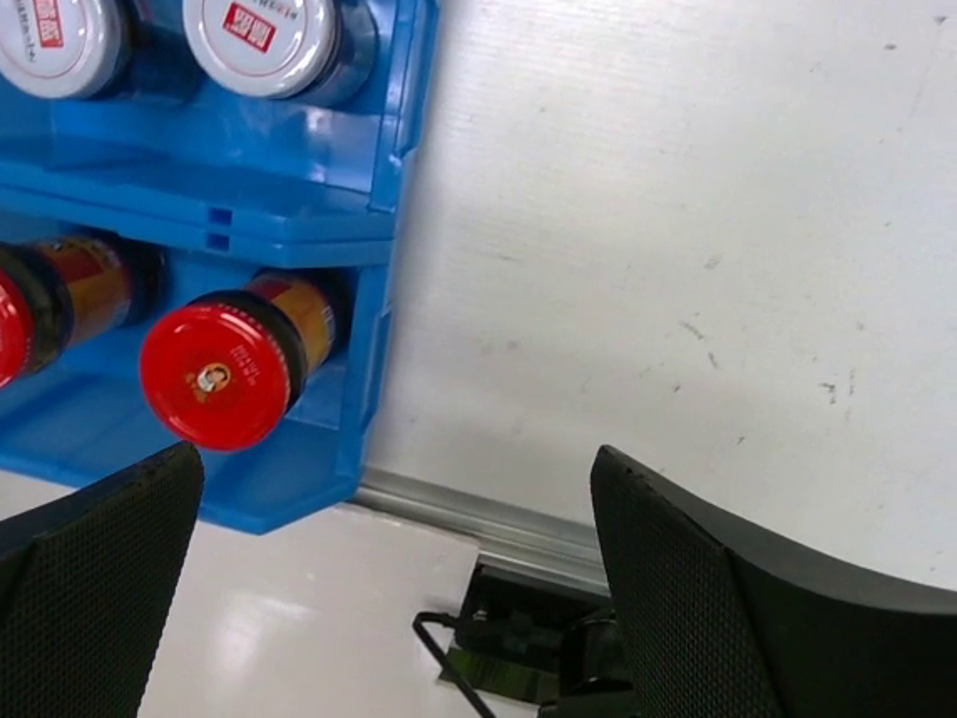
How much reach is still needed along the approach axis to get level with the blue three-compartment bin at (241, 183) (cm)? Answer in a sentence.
Along the gripper's pointing direction, the blue three-compartment bin at (241, 183) lies ahead of the fingertips by 20.9 cm.

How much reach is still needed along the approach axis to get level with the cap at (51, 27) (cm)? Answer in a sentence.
Along the gripper's pointing direction, the cap at (51, 27) lies ahead of the fingertips by 20.8 cm.

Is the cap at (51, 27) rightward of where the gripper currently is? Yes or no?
No

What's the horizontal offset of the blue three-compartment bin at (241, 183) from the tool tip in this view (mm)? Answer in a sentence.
The horizontal offset in the image from the tool tip to the blue three-compartment bin at (241, 183) is 87 mm to the left.

